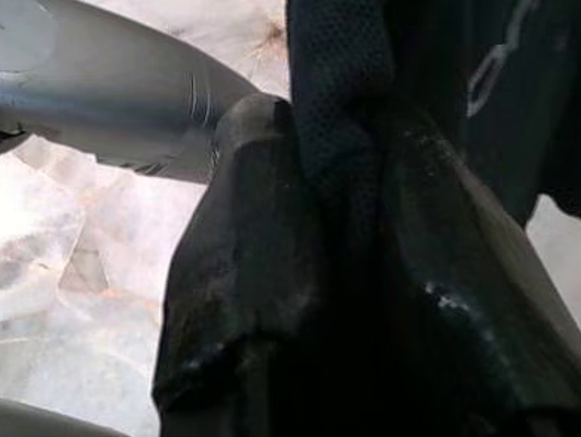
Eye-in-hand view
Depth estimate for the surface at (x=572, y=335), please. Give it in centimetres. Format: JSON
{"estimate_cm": 7.9}
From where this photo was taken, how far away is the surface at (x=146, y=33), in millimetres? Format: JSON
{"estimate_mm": 344}
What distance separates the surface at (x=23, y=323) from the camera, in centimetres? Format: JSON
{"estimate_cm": 93.2}
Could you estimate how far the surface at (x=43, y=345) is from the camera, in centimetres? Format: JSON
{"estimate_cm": 91.8}
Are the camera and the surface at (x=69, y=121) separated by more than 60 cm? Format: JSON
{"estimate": false}
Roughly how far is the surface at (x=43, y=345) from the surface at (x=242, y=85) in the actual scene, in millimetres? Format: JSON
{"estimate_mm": 672}
